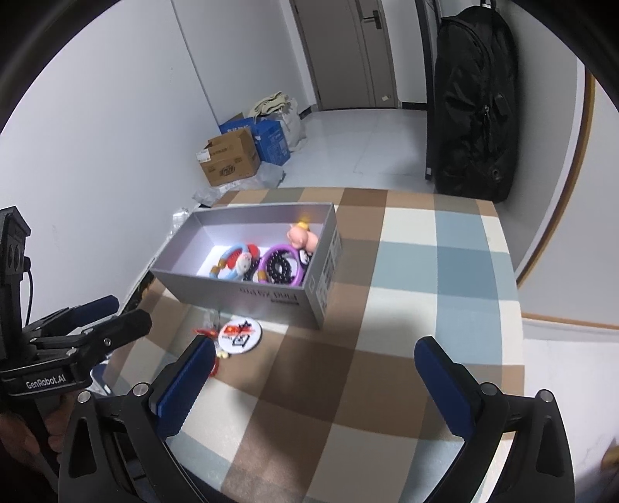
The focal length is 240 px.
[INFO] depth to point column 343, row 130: 63 inches
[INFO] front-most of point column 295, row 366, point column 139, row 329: Point column 139, row 329
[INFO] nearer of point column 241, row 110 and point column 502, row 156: Point column 502, row 156
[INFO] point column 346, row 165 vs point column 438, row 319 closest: Point column 438, row 319
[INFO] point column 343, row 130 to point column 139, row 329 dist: 73 inches
